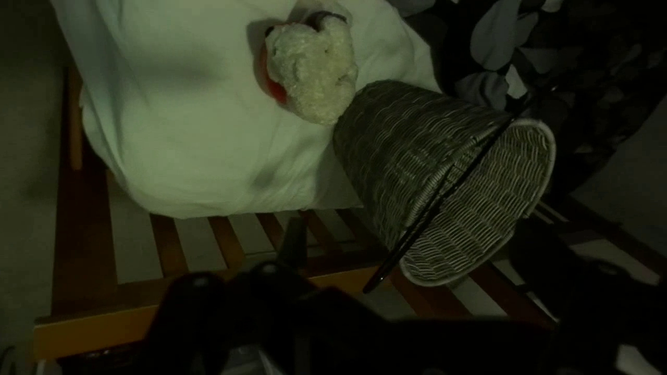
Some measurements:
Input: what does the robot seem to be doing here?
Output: It looks like it's handling a woven basket at the edge of a bed, maybe to put the plush toy in it.
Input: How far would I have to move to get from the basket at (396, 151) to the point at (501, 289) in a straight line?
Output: about 60.8 cm
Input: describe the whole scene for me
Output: A dim, greenish view of a bed with a slatted wooden frame and a pale sheet. A fluffy white plush toy with a bit of red lies on the sheet, next to a tipped woven basket with a dark handle. Dark patterned fabric is bunched up at the top right, and dark gripper parts blur across the bottom.
